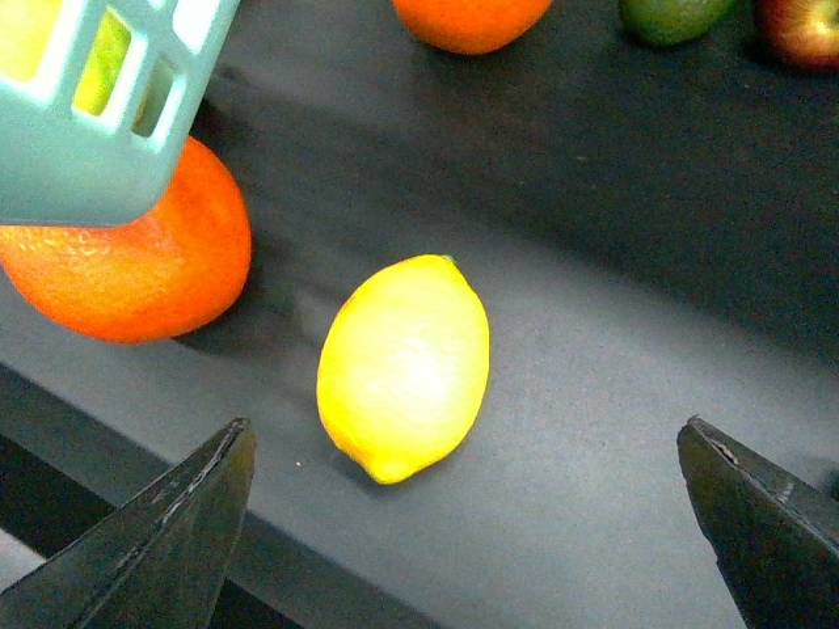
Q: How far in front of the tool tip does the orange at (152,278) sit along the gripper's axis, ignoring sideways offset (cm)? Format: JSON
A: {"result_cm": 9.1}
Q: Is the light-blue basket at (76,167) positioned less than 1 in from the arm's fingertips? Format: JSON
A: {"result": false}
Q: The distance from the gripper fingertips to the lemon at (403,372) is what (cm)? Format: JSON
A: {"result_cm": 7.9}
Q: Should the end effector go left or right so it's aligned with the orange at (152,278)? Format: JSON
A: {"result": "left"}
